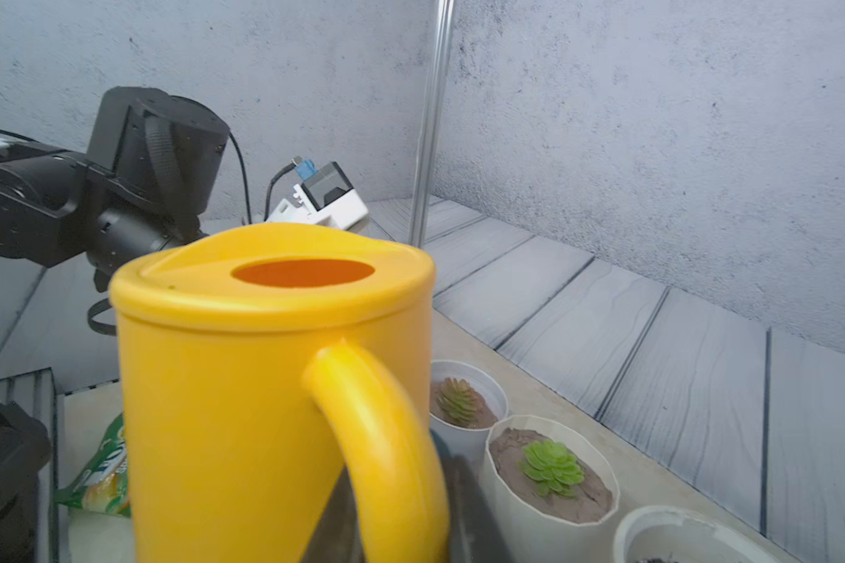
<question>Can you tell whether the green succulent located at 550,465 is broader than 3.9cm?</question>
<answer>Yep.</answer>
